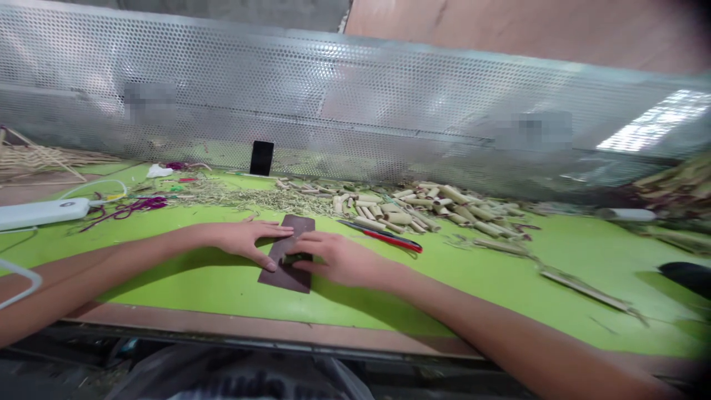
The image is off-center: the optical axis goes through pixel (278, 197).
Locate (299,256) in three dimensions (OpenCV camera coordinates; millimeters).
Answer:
(34, 128, 288)

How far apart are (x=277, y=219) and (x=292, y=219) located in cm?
3.5

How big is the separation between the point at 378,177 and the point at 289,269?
705mm

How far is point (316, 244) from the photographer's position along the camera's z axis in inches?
10.16

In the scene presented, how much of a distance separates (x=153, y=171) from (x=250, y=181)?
0.971ft

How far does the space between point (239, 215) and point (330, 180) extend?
0.468 meters

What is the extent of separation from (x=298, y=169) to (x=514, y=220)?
0.759 meters

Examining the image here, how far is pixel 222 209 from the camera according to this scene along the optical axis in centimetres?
43.3

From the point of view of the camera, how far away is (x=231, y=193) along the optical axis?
0.515m

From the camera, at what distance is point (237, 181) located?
0.612 meters

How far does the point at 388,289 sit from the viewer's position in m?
0.214

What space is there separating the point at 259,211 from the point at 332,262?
24.8 centimetres

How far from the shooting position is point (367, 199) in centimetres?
52.5

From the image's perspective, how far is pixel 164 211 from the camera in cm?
39.5

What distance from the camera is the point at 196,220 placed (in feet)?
1.249

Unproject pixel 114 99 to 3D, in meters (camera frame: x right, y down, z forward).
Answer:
(-0.604, -0.475, 0.648)

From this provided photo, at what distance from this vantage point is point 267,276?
0.269 metres

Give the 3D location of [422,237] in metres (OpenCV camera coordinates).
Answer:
(0.337, 0.126, 0.414)
